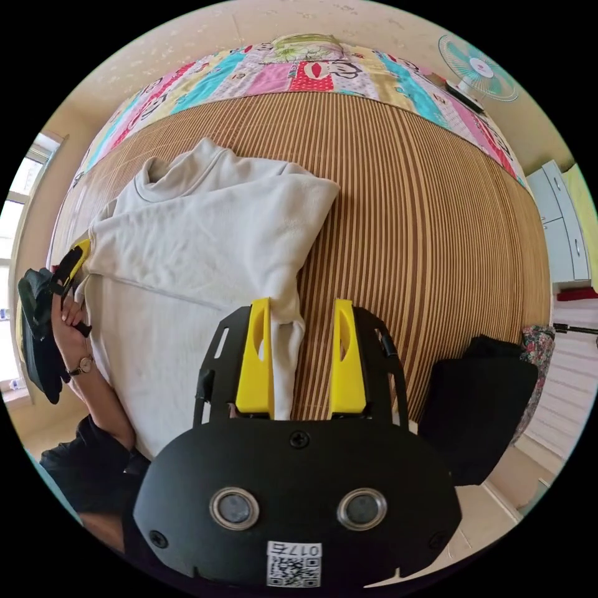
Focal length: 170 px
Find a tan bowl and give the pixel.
The camera can't see the tan bowl from here.
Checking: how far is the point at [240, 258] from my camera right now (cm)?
approximately 26.7 centimeters
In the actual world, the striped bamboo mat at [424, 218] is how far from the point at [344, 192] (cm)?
approximately 16.5 centimeters
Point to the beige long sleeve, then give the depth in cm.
[199, 249], 27.3 centimeters
